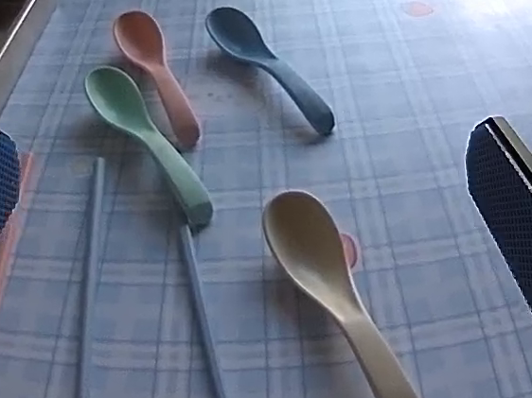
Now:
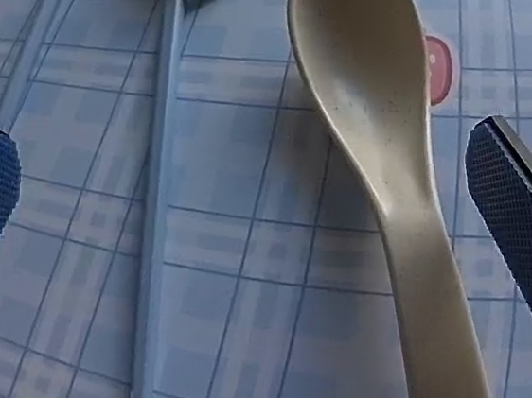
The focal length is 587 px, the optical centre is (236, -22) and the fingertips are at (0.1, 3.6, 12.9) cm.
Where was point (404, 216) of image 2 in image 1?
[351, 321]
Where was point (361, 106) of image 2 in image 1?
[312, 273]
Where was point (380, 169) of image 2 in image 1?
[332, 301]
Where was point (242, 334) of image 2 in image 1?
[277, 396]
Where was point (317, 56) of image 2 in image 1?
[282, 250]
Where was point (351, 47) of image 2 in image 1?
[300, 244]
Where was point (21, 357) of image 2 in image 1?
out of view
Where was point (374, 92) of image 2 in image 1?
[318, 265]
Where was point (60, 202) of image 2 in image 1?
[145, 351]
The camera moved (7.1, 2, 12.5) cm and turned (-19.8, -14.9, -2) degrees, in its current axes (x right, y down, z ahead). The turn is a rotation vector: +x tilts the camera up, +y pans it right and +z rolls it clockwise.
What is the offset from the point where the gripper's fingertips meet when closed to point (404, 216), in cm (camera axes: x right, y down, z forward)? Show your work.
Same point in image 1: (351, 321)
Lens distortion: too large to triangulate
Depth by eye ~ 11.5 cm
Right of the camera ~ 3.6 cm
Down from the camera ~ 5.1 cm
From the fingertips = (right, down, depth) - fingertips = (3.6, 5.1, 11.5) - (0.1, 3.6, 12.9) = (3.5, 1.5, -1.4) cm
Between the fingers? maybe
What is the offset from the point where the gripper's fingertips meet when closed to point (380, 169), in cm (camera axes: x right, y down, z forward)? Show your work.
Same point in image 1: (332, 301)
Lens distortion: too large to triangulate
Depth by eye ~ 12.8 cm
Right of the camera ~ 3.3 cm
Down from the camera ~ 4.4 cm
From the fingertips = (right, down, depth) - fingertips = (3.3, 4.4, 12.8) - (0.1, 3.6, 12.9) = (3.2, 0.8, -0.1) cm
Between the fingers? maybe
